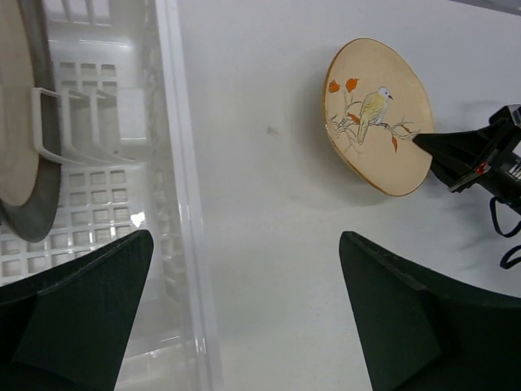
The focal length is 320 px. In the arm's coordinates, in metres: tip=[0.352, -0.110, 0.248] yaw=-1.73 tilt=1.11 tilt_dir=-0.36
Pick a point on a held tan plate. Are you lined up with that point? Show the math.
Held tan plate: pixel (378, 114)
Where the gripper would land if it went straight down: (205, 244)
Gap right in the picture ~ 0.233 m
Gap up in the picture ~ 0.174 m
Picture right, in the arm's axes = (cos(yaw), sin(yaw)) = (cos(-1.73), sin(-1.73)) = (-0.159, -0.987)
Picture up, in the arm's axes = (-sin(yaw), cos(yaw)) = (0.987, -0.159)
Move = gap right * picture right + gap up * picture up = 0.233 * (-0.159, -0.987) + 0.174 * (0.987, -0.159) = (0.135, -0.258) m
New position = tip + move = (0.352, -0.110) + (0.135, -0.258) = (0.487, -0.368) m
Length of the move = sqrt(0.135**2 + (-0.258)**2) = 0.291 m
Lined up (within 0.02 m)? 0.291 >= 0.02, so no
